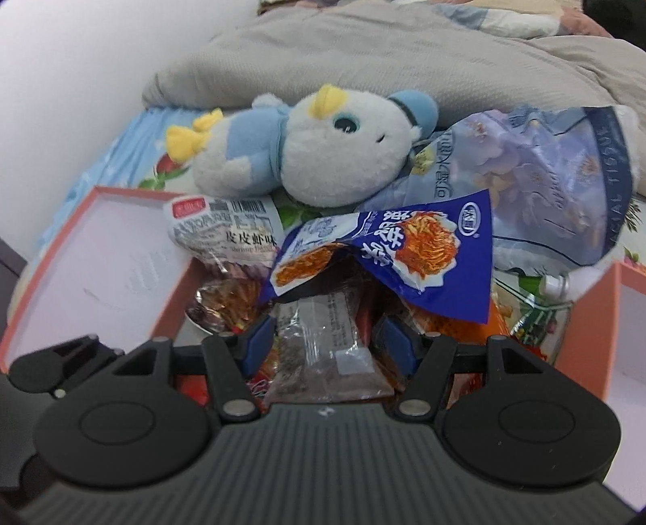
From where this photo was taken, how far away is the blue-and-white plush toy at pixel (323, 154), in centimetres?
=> 24.2 centimetres
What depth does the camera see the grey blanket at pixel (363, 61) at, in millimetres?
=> 352 millimetres
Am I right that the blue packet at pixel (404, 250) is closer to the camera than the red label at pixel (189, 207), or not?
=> yes
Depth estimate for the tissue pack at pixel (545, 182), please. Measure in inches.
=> 7.2 inches
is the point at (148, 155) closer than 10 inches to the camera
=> no
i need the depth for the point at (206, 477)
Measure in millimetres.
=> 35 millimetres
